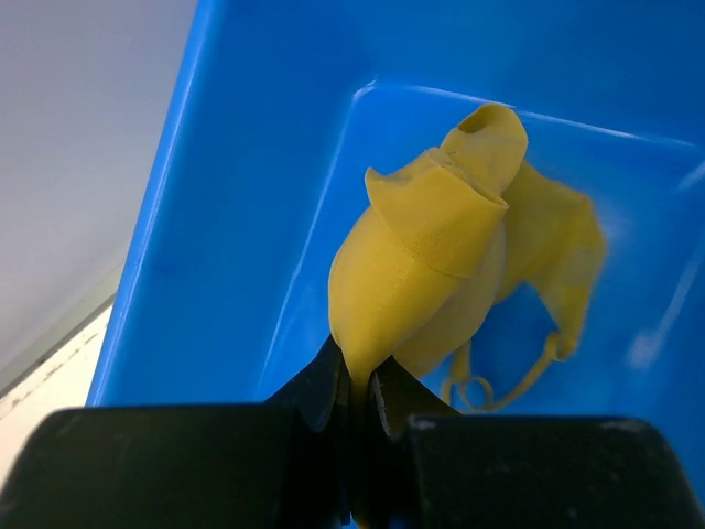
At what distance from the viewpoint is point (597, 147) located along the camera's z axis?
25.0 centimetres

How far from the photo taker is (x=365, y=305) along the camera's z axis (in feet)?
0.348

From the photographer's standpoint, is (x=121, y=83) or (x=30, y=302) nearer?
(x=121, y=83)

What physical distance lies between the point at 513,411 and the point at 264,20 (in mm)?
265

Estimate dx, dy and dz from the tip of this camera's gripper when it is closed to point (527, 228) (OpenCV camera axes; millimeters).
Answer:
(95, -42, 94)

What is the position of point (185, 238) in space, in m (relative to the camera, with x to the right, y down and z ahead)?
(-0.097, -0.018, 0.238)

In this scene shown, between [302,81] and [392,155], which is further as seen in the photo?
[392,155]

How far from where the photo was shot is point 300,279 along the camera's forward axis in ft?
1.071

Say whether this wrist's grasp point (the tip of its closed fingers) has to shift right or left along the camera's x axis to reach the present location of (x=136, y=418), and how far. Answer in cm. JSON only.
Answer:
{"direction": "left", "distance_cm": 1.7}

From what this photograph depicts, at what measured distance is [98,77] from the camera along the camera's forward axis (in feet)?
0.801

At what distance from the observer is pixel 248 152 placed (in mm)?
252

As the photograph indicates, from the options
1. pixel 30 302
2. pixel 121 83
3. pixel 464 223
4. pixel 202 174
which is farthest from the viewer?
pixel 30 302

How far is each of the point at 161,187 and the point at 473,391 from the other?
0.704 ft

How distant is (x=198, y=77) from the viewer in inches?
8.39

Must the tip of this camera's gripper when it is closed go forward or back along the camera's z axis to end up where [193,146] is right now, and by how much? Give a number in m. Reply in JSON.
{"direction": "forward", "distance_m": 0.074}

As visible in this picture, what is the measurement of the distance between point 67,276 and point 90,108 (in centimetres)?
20.6

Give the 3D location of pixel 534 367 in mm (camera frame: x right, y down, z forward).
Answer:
(103, 57, 258)

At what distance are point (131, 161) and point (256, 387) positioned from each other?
0.631ft

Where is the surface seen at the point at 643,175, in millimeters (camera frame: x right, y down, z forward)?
(158, -54, 240)

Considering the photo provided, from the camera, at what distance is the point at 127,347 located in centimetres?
23.3

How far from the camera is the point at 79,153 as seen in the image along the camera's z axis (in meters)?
0.285

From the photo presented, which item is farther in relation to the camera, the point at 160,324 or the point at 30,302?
the point at 30,302

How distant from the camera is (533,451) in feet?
0.106

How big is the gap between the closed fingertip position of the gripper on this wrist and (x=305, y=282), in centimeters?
18.1

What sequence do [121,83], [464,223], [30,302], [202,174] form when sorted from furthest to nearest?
1. [30,302]
2. [121,83]
3. [202,174]
4. [464,223]

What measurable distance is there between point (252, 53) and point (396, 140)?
0.111 meters

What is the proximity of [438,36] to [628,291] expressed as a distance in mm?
177
